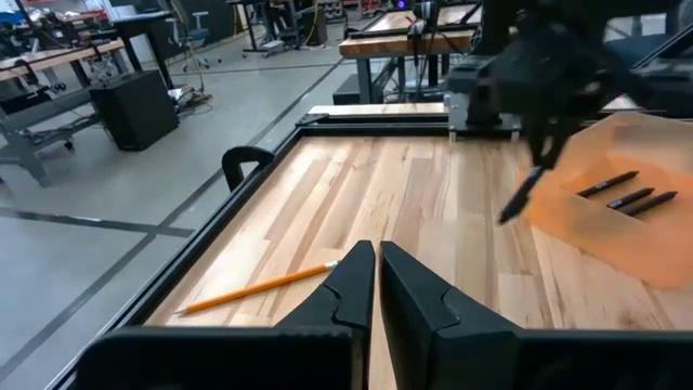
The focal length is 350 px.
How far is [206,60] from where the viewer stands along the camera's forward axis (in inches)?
231.62

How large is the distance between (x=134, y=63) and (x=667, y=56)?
4191 mm

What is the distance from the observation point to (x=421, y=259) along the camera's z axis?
411 mm

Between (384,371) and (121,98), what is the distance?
360.3cm

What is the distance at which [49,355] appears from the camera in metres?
1.48

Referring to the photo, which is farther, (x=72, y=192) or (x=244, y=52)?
(x=244, y=52)

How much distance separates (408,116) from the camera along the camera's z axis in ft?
2.40

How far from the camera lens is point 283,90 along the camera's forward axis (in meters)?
4.40

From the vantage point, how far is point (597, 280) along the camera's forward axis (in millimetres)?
353

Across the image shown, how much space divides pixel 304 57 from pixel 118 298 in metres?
4.71

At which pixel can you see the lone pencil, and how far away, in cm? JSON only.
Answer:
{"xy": [260, 286], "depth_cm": 40.0}

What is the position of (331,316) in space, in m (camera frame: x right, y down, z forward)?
(-0.003, 0.021, 0.062)

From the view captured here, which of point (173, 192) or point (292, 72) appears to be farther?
point (292, 72)

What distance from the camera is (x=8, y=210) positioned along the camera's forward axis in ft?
8.71

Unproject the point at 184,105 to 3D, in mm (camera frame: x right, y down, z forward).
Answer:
(-1974, -1108, 4185)

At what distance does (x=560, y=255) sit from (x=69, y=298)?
2194mm

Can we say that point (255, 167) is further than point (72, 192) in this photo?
No

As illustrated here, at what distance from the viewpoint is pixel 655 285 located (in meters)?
0.34
